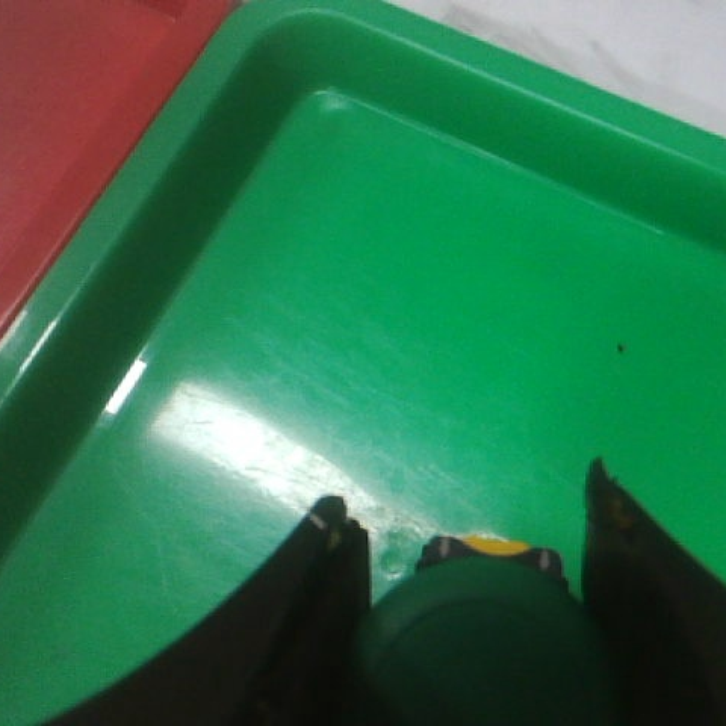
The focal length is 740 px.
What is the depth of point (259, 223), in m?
0.26
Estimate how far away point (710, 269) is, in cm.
26.1
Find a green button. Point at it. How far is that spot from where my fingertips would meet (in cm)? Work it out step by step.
Where the fingertips would meet: pixel (477, 549), depth ≈ 11.7 cm
Green button: pixel (478, 643), depth ≈ 9.5 cm
Ahead = object depth − fingertip depth = 9.5 − 11.7 = -2.2 cm
Right of the fingertips ≈ 0.0 cm
Down from the fingertips ≈ 0.6 cm
Straight-line distance = √(ahead² + right² + down²) = √((-2.2)² + 0.0² + 0.6²) = 2.3 cm
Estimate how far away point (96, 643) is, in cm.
22.3
